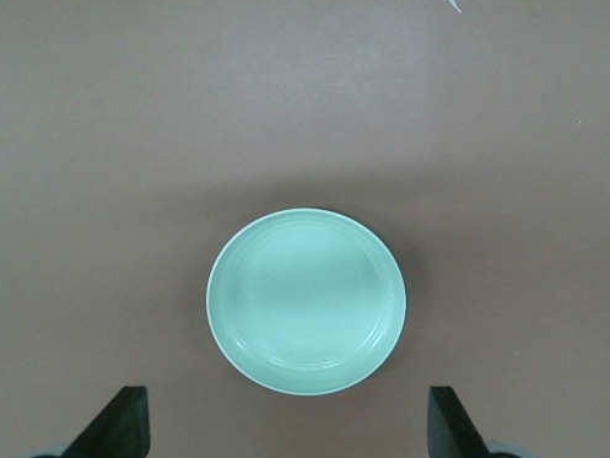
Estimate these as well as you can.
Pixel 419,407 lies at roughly 51.9 centimeters from the camera.
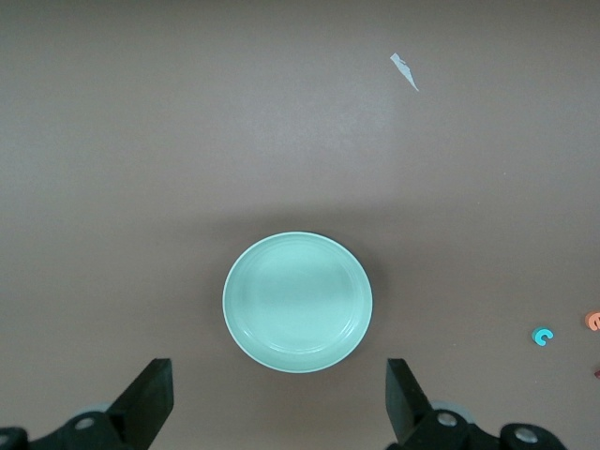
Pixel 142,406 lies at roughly 12.2 centimeters from the camera.
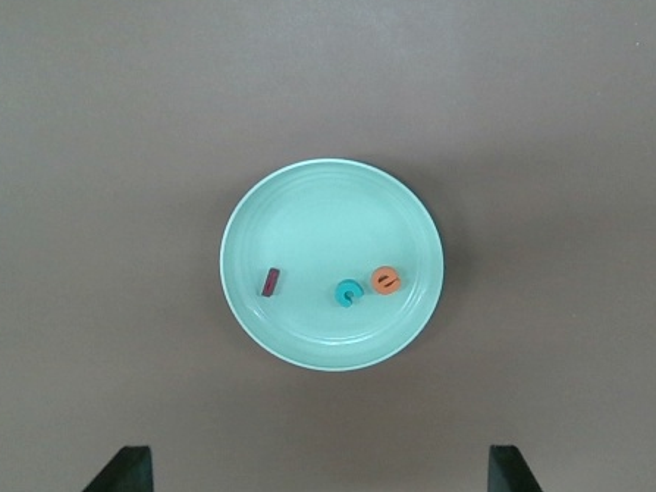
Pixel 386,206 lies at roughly 50.1 centimeters from the camera.
